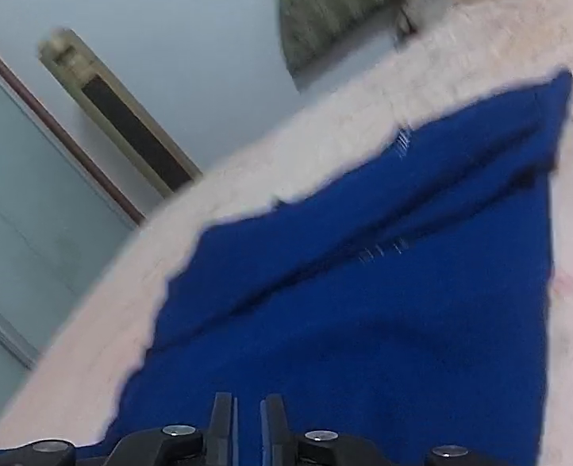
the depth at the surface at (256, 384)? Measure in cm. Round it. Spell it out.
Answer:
thirty-nine centimetres
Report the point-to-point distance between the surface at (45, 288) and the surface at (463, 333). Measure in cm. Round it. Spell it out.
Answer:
one hundred forty-one centimetres
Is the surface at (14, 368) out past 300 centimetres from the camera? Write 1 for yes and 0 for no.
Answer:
0
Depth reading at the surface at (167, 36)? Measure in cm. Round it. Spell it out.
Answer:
one hundred seventy-four centimetres
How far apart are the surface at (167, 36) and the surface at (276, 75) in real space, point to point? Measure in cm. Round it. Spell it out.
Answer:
thirty-six centimetres
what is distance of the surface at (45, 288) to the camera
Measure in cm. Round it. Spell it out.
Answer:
one hundred forty-nine centimetres
